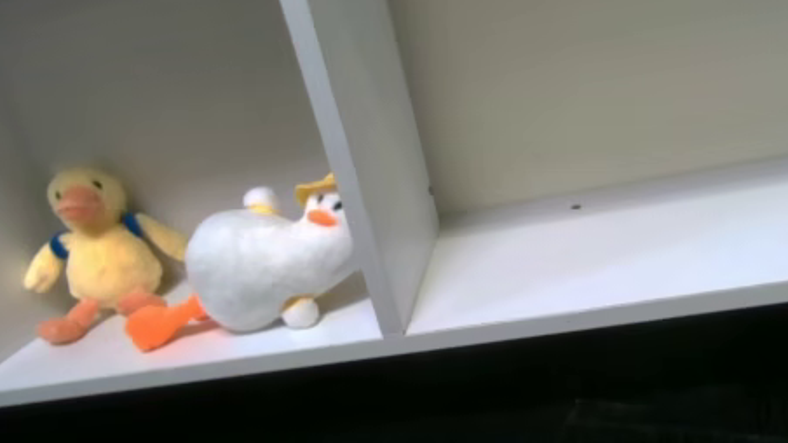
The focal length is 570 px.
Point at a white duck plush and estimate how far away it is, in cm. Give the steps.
Location: (267, 262)
Endpoints: (226, 212), (247, 331)
Apparent size = √((247 - 226)² + (331 - 212)²) = 121 px
Real size ≈ 7.4 cm
Distance from the camera = focal length × real size / apparent size = 570 × 7.4 / 121 = 34.9 cm
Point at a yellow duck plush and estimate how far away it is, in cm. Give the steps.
Location: (101, 253)
Endpoints: (87, 330), (124, 189)
Apparent size = √((124 - 87)² + (330 - 189)²) = 146 px
Real size ≈ 11.3 cm
Distance from the camera = focal length × real size / apparent size = 570 × 11.3 / 146 = 44.1 cm
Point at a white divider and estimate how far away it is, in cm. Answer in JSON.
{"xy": [337, 14], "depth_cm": 28.2}
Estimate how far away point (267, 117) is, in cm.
43.0
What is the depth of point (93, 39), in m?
0.409
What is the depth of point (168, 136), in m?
0.439
